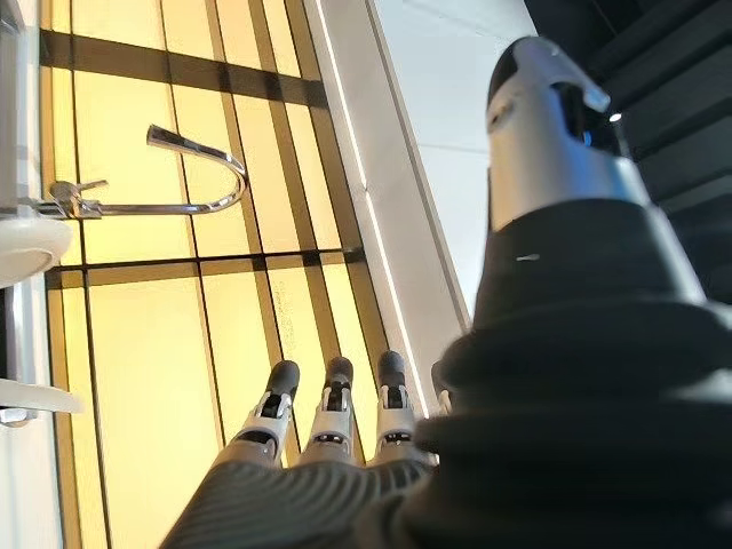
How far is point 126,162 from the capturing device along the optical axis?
867 millimetres

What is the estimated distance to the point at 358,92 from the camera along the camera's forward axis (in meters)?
0.947

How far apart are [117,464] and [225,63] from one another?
105.5cm

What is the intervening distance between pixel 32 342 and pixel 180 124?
64.7 centimetres

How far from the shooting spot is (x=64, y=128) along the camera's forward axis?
0.821 meters

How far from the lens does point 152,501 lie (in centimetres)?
69.2

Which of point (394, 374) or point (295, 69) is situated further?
point (295, 69)

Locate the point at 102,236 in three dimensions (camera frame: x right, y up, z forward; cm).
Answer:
(-57.1, 8.8, 77.8)

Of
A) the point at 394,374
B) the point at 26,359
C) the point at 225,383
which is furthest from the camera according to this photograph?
the point at 225,383

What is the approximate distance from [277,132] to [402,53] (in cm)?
42.8

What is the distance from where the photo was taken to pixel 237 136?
39.91 inches

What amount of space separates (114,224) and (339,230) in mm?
569

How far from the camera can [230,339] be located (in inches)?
32.98

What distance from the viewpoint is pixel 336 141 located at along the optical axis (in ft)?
3.502

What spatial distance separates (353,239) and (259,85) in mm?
558

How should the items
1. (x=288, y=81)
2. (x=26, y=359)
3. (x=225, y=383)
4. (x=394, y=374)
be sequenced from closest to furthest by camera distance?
(x=394, y=374), (x=26, y=359), (x=225, y=383), (x=288, y=81)

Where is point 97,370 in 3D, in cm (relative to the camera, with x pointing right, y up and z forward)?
(-53.0, -19.0, 70.8)

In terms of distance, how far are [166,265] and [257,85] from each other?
63.4 centimetres

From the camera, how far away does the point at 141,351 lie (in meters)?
0.751

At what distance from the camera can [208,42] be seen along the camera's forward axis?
1030 millimetres

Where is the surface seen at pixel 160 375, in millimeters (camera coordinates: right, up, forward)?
(-429, -215, 754)

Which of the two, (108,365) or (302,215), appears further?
(302,215)
